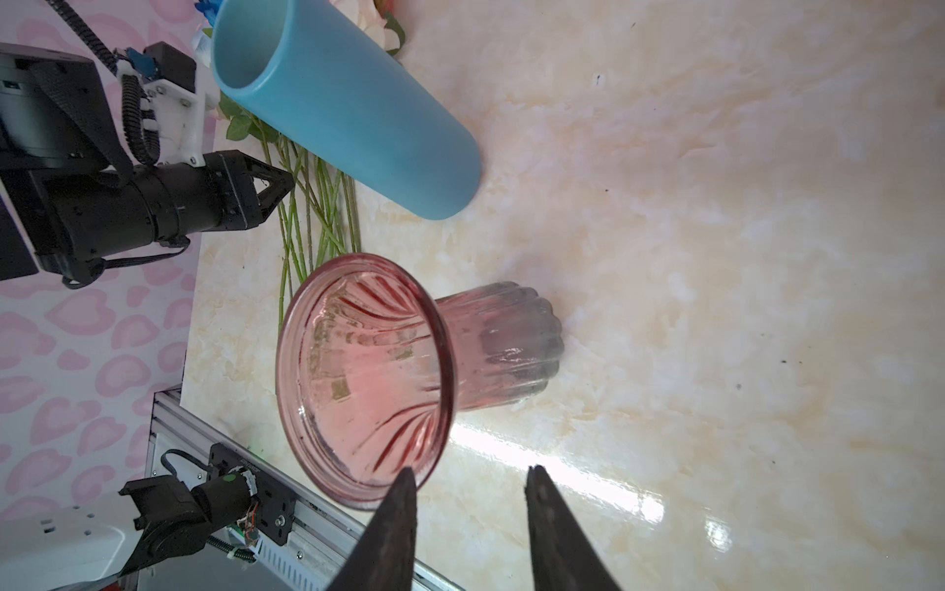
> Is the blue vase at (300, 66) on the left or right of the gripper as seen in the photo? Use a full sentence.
With respect to the fingers, the blue vase is located on the left.
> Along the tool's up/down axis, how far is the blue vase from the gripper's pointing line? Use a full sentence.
In the gripper's frame, the blue vase's up/down displacement from the approach line is 11.1 cm up.
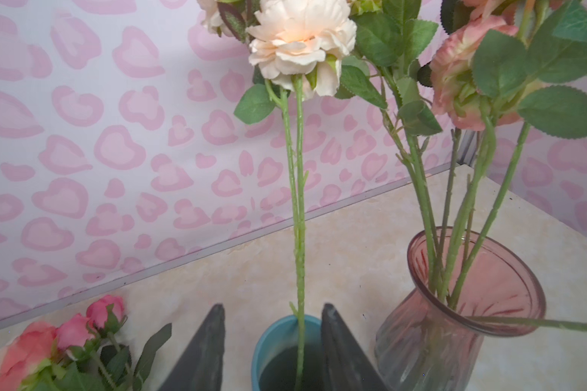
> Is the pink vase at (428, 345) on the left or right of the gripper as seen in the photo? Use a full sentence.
With respect to the fingers, the pink vase at (428, 345) is located on the right.
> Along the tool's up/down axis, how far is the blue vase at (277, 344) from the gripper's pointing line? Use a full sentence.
In the gripper's frame, the blue vase at (277, 344)'s up/down displacement from the approach line is 11.6 cm down.
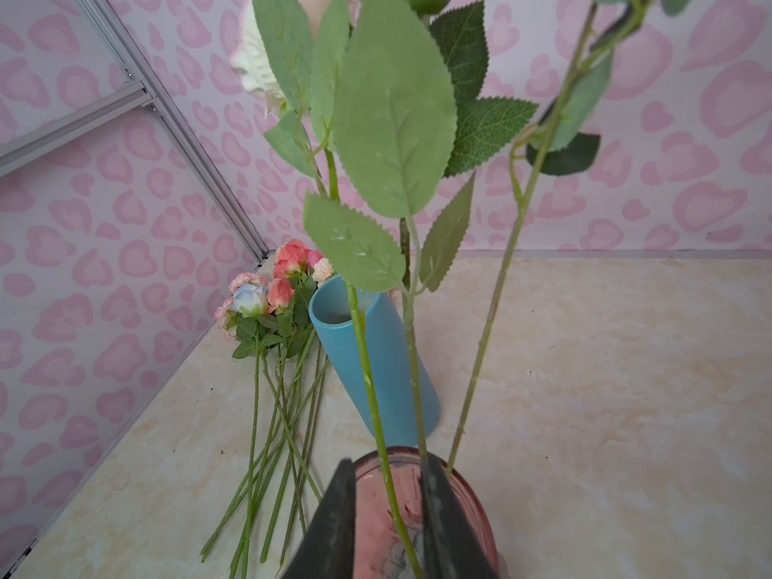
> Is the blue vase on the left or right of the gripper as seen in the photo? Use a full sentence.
With respect to the fingers, the blue vase is located on the left.
